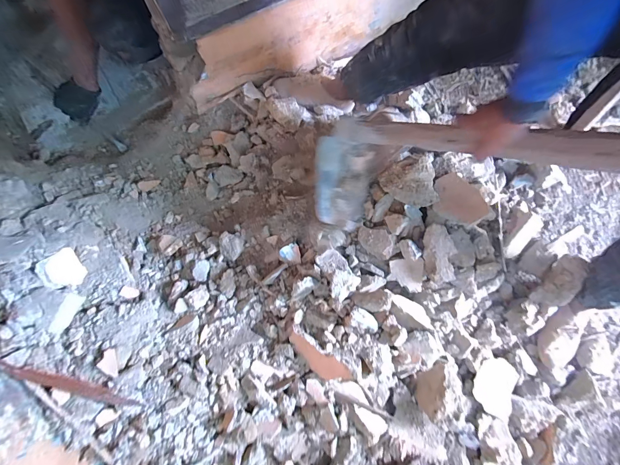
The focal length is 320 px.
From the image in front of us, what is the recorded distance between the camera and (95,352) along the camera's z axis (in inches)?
28.47

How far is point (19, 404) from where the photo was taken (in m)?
0.630

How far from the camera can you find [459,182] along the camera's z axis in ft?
2.534

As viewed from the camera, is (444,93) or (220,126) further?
(444,93)

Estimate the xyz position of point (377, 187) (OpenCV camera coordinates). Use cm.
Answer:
(16.7, -11.0, 78.5)

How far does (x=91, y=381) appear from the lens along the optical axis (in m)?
0.686

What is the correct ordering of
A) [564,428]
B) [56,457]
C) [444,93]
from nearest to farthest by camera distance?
[56,457]
[564,428]
[444,93]

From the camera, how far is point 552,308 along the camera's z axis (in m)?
0.920

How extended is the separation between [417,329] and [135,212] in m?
0.857

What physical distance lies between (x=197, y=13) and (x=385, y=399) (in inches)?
40.24

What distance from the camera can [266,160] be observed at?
0.983 metres

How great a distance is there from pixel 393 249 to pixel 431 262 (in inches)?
3.43

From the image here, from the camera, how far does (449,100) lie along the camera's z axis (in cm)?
113.2

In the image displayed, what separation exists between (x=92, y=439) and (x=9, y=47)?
1.299 metres

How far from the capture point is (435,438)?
84.1 cm

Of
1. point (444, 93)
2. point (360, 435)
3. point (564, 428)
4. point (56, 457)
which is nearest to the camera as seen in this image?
point (56, 457)

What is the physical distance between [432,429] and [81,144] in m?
1.393

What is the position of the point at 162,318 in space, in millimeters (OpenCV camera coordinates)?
(-386, 225, 832)

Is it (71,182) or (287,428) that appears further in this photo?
(71,182)

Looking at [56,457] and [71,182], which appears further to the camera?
[71,182]

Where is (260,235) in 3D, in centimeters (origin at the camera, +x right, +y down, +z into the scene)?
(-13.5, 0.8, 87.3)

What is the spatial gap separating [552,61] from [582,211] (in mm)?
955

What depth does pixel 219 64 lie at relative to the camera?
840 mm
